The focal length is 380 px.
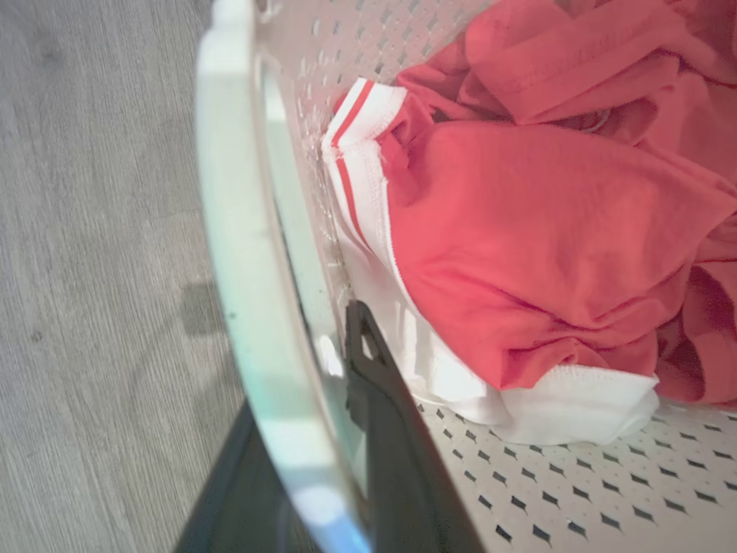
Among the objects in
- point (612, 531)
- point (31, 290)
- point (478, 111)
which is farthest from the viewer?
point (31, 290)

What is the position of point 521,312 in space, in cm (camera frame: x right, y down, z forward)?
(6.4, 1.5, 16.4)

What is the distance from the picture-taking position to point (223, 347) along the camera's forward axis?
1.094 feet

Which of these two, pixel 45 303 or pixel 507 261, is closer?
pixel 507 261

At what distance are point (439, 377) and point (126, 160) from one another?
321 millimetres

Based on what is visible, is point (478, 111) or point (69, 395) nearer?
point (478, 111)

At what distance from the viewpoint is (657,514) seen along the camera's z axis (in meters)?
0.14

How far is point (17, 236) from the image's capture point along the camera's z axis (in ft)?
1.00

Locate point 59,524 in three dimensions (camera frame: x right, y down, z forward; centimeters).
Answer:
(-29.0, 23.5, 32.6)

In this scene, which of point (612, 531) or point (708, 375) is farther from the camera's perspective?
point (708, 375)

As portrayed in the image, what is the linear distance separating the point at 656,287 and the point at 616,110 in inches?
3.05

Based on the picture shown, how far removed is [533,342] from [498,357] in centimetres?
1.7

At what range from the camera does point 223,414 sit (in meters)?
0.33

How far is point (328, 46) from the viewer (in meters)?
0.12

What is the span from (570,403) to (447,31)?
17.4 cm

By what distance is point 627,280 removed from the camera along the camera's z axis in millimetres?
160

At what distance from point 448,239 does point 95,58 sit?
0.36 metres

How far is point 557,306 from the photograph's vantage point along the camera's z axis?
0.16 meters

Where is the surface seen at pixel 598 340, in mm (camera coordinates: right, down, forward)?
(102, 28, 174)

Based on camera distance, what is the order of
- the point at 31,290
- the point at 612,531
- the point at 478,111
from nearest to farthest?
the point at 612,531 < the point at 478,111 < the point at 31,290

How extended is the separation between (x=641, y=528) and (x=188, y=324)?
32.4 centimetres

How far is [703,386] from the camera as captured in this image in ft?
0.58

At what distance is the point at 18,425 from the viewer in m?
0.32
